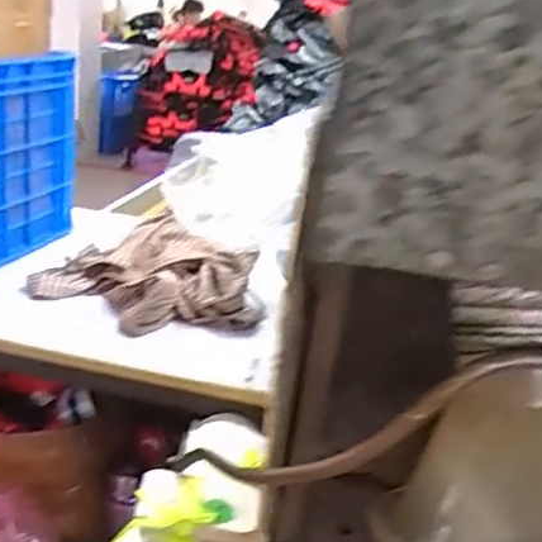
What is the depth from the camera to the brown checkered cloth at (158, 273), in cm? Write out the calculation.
Edge pixels: (26, 279), (255, 265)
True size across the view ≈ 34.1 cm
Apparent size = √((255 − 26)² + (279 − 265)²) = 229 px
Focal length ≈ 710 px
Depth = focal length × true size / apparent size = 710 × 34.1 / 229 = 105.7 cm
